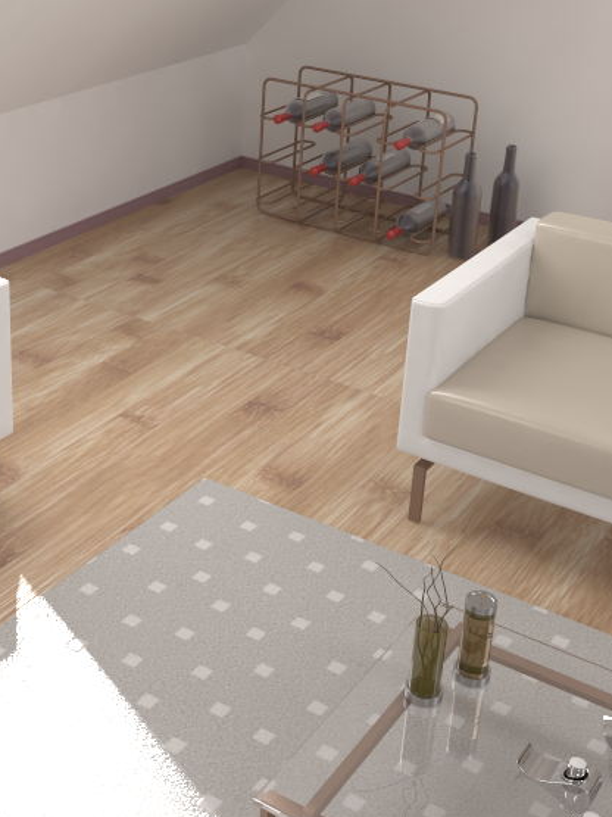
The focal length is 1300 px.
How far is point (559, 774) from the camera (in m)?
2.337
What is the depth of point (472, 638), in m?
2.548
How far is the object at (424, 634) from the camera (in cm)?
249.7
